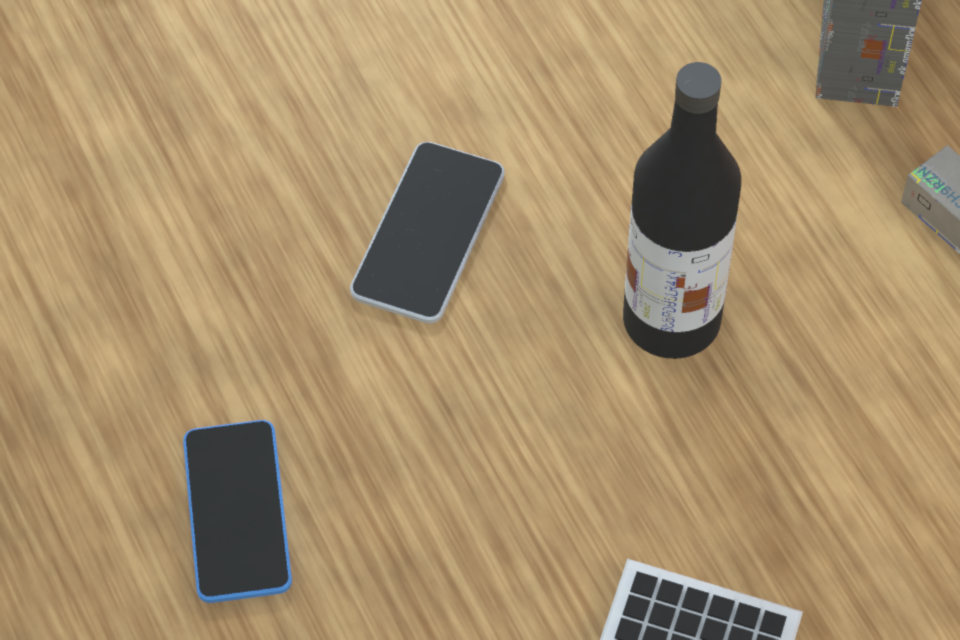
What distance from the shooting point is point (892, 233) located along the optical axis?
189.4 centimetres

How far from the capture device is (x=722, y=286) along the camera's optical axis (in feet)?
5.840

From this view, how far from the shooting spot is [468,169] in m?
1.919

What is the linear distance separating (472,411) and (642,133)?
0.290 meters

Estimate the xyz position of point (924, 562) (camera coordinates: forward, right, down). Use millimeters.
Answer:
(1746, 322, 175)

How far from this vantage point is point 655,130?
1.947 metres

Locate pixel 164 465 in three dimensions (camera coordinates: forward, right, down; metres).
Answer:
(1.793, -0.234, 0.108)

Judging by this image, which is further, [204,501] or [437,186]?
[437,186]

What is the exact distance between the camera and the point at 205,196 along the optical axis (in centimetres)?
191.8

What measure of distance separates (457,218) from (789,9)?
34.8cm

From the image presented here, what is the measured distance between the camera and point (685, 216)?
1.674 metres

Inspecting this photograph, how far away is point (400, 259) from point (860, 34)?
1.312ft

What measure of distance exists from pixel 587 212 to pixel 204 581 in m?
0.429

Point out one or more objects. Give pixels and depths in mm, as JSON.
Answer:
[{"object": "phone", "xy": [427, 232], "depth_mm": 1888}]

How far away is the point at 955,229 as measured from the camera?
1866mm

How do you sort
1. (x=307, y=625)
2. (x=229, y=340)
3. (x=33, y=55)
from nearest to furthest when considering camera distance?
1. (x=307, y=625)
2. (x=229, y=340)
3. (x=33, y=55)

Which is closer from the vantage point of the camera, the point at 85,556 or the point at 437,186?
the point at 85,556

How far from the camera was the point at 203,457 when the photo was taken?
1.787m
